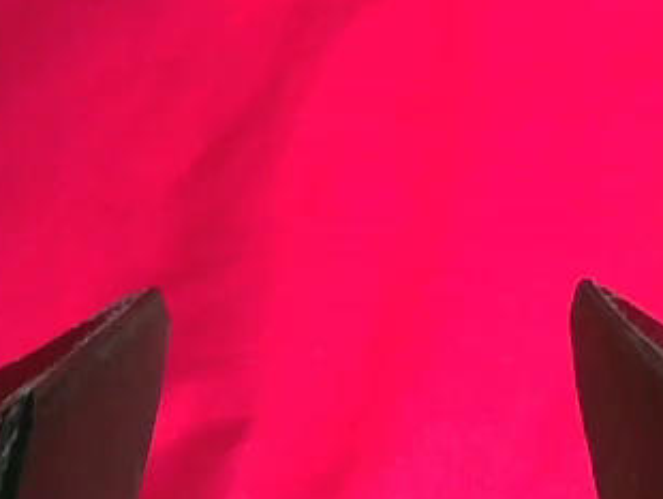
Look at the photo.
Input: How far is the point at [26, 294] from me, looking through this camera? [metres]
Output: 0.221
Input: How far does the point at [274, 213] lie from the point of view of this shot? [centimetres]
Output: 23.7
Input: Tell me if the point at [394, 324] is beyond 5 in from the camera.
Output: yes
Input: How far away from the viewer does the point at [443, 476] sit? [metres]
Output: 0.306
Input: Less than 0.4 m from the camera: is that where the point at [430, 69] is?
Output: yes
